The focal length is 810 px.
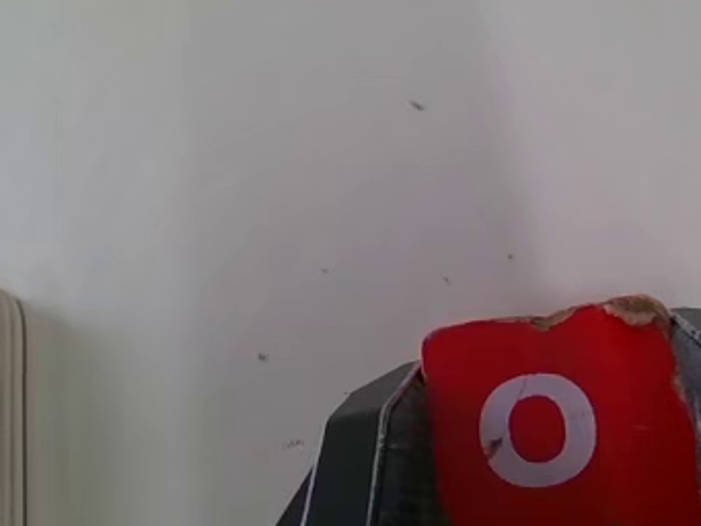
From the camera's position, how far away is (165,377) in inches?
4.89

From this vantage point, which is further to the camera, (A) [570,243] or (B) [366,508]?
(A) [570,243]

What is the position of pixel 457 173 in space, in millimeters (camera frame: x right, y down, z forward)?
(16, -13, 124)

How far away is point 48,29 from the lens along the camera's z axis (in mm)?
154

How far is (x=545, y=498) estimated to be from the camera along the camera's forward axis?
90mm

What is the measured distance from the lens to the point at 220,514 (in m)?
0.114

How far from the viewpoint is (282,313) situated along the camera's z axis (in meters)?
0.124

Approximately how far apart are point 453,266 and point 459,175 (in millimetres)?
15

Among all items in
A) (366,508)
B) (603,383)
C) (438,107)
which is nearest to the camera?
(366,508)

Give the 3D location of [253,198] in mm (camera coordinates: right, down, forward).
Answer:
(-15, -10, 132)

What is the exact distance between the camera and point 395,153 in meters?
0.128

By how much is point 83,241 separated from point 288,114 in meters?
0.039

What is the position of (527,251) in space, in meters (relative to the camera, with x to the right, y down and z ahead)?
(0.026, -0.002, 0.117)

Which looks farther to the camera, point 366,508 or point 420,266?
point 420,266

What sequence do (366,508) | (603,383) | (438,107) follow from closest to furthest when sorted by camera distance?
(366,508), (603,383), (438,107)

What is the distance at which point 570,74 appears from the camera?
0.406 feet

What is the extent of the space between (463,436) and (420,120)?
53mm

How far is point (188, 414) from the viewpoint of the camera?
0.121 metres

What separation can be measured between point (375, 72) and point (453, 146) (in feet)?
0.062

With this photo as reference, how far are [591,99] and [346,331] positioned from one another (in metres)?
0.051

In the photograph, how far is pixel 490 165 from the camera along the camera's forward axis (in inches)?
4.84

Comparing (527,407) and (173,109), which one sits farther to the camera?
(173,109)

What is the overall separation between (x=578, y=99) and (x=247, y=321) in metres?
0.060
